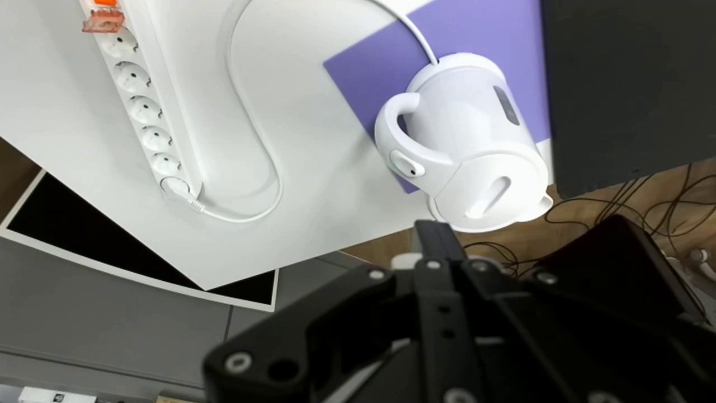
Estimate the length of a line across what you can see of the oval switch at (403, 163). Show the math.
Real span ≈ 3.7 cm
Edge pixels: (390, 155), (422, 175)
Span in pixels = √((422 - 390)² + (175 - 155)²) = 38 px
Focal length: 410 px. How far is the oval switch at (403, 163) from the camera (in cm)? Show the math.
Distance from the camera = focal length · real span / span in pixels = 410 · 3.7 / 38 = 39.9 cm
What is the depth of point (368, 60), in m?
0.496
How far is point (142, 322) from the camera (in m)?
1.170
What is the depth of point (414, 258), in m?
0.144
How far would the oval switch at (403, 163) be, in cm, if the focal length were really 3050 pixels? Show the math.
Distance from the camera = focal length · real span / span in pixels = 3050 · 3.7 / 38 = 297.0 cm
